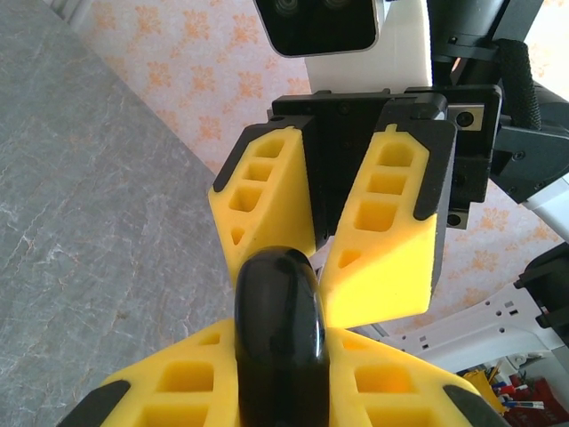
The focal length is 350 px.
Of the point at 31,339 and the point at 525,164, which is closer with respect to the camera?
the point at 525,164

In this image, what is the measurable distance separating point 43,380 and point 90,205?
0.212 meters

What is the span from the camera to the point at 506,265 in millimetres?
701

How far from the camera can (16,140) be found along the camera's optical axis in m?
0.419

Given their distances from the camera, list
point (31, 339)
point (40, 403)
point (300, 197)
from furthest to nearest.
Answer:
point (31, 339)
point (40, 403)
point (300, 197)

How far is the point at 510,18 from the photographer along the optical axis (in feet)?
0.585

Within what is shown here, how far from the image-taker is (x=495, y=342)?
380mm

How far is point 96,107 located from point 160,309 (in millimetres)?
344

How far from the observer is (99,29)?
67.3 cm

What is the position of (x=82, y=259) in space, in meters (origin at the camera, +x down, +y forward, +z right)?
(0.051, 0.397, -0.226)

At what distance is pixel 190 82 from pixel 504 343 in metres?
0.652

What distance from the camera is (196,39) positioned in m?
0.642

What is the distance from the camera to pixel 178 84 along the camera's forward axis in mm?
687

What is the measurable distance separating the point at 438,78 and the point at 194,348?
20.1 centimetres

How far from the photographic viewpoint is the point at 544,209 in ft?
0.800

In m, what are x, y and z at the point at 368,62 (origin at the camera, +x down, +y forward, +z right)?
(-0.061, 0.140, 0.035)

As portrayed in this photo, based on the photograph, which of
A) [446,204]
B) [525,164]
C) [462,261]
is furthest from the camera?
[462,261]

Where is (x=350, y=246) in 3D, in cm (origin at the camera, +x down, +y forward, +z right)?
(0.9, 9.3, 1.9)

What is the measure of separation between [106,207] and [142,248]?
0.072 m

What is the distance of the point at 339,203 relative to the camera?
0.165 meters

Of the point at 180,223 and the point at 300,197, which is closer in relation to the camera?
the point at 300,197

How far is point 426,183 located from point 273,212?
0.156 ft

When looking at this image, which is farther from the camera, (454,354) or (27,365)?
(454,354)
